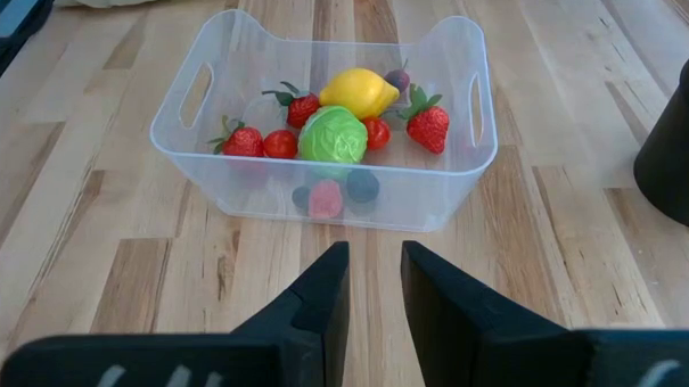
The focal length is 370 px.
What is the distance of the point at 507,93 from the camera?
0.332 metres

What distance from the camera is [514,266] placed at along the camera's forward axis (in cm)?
24.5

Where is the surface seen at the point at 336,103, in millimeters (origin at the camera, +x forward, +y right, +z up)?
(288, -6, 70)

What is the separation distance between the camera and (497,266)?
24.6cm

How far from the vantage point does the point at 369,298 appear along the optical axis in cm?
23.8

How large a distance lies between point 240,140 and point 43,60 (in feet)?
0.898

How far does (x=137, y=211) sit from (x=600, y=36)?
457mm

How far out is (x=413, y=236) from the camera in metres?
0.260

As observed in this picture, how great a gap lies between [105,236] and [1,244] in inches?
2.99

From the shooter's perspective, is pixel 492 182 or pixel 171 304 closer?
pixel 171 304

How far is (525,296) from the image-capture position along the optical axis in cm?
23.5

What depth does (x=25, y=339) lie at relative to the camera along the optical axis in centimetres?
23.1

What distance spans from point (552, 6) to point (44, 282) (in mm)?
528

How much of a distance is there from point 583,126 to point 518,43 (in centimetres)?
11.5

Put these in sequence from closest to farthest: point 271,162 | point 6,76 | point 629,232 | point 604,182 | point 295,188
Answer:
point 271,162 < point 295,188 < point 629,232 < point 604,182 < point 6,76

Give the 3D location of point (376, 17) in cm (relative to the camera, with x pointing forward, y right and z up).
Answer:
(40.1, 3.4, 19.1)

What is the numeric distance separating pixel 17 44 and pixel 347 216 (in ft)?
1.372

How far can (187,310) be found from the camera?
0.779 ft

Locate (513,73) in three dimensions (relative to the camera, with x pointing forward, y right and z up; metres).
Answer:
(0.345, 0.157, 0.112)

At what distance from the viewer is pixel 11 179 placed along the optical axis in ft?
0.982

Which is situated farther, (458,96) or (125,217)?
(458,96)

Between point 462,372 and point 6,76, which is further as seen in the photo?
point 6,76

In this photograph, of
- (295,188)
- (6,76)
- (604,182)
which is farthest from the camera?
(6,76)
